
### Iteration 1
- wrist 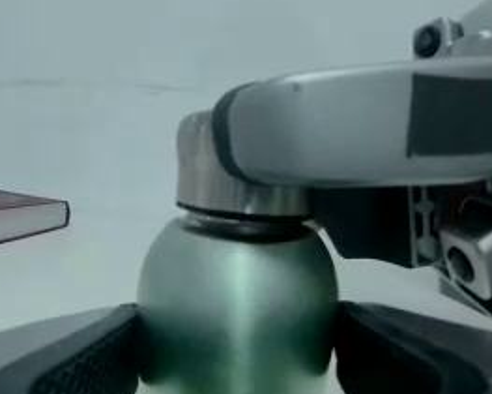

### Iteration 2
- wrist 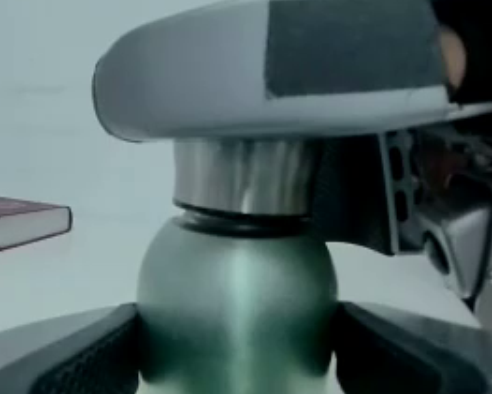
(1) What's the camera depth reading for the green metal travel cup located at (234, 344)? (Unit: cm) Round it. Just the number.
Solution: 7
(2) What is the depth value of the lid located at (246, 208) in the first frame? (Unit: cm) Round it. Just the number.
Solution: 7
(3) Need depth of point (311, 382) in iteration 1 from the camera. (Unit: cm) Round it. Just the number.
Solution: 8
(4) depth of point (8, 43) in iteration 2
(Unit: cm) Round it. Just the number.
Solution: 51
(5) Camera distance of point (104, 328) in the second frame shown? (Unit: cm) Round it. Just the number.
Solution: 7
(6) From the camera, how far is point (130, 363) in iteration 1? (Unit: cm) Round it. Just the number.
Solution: 8
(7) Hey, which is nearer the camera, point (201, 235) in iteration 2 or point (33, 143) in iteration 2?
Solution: point (201, 235) in iteration 2
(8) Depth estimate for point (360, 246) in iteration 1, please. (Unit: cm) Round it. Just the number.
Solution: 16
